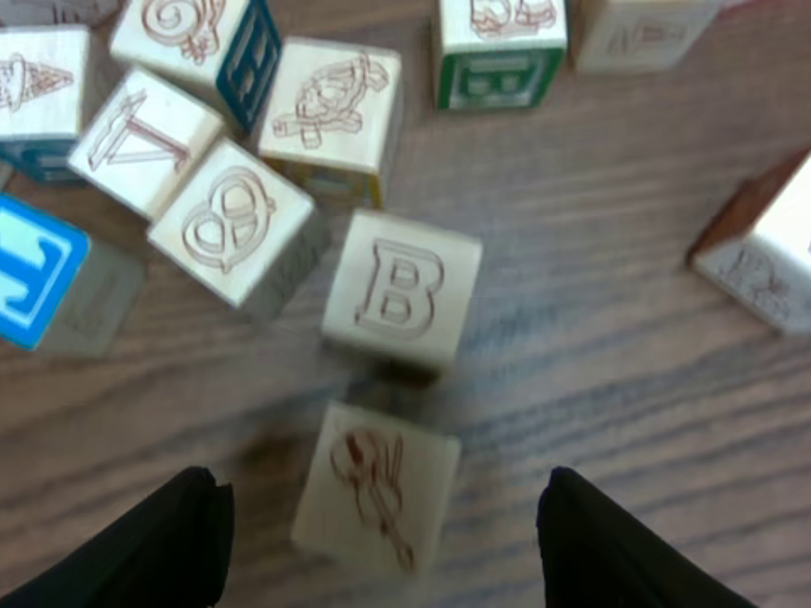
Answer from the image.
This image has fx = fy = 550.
Query: If I poke the right side of the brown engraving, as seen in the image, does it move closer to the bright blue cube located at (14,269)?
Result: yes
Query: If the bright blue cube located at (14,269) got shoved toward the brown engraving, would it move to the right from the camera's view?
Result: yes
Query: Which side of the photo, bottom or top, should a crop start from so that the brown engraving disappears before the bright blue cube located at (14,269)?
Result: bottom
